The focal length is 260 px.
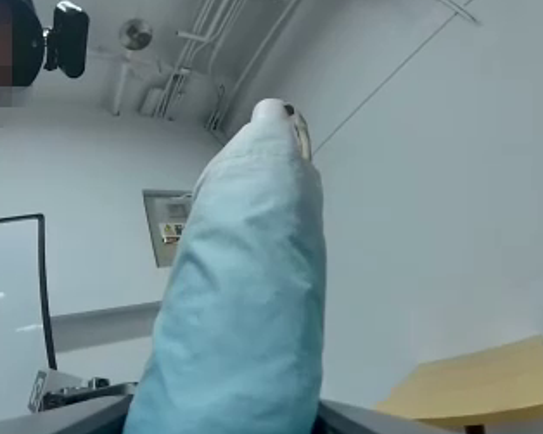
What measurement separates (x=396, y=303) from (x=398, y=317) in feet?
0.246

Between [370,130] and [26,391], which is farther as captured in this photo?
[370,130]

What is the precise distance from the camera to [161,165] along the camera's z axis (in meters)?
1.816

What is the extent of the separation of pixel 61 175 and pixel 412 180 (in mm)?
1983

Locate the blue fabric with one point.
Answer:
(227, 388)

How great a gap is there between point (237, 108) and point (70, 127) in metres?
1.364

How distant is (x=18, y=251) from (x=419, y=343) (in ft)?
5.823

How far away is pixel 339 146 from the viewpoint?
5.382 ft

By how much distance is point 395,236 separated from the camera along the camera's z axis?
53.75 inches

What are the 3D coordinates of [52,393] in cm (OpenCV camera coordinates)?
(-24.7, 19.3, 18.9)

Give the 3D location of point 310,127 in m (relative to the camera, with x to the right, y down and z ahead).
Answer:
(0.267, -0.608, 1.804)

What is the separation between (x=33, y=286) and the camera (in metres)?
0.583

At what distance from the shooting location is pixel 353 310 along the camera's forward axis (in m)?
1.506

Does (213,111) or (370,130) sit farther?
(213,111)

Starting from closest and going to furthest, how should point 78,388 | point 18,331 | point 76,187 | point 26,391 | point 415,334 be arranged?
1. point 78,388
2. point 26,391
3. point 18,331
4. point 415,334
5. point 76,187

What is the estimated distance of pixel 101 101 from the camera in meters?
1.782

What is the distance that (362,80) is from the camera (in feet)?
4.956

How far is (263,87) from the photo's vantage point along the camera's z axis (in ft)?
6.984
